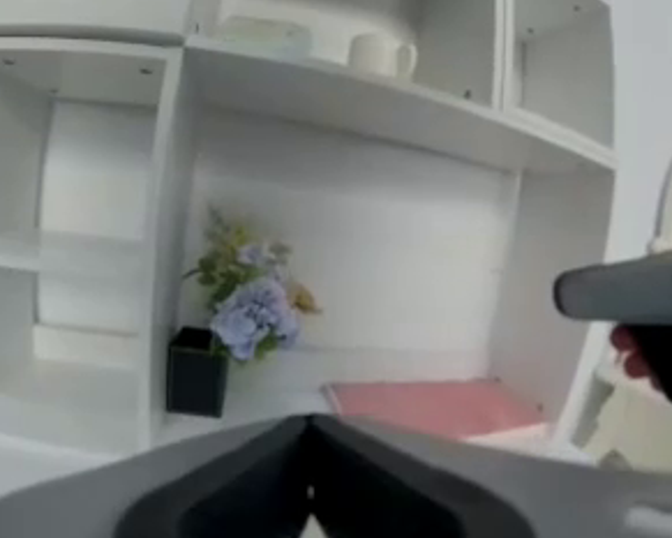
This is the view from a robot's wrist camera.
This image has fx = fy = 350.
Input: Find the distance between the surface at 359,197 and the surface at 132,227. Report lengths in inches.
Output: about 15.9 in
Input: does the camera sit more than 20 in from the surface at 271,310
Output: no
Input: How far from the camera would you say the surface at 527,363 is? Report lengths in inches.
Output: about 26.8 in
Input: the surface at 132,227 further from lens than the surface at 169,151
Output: yes
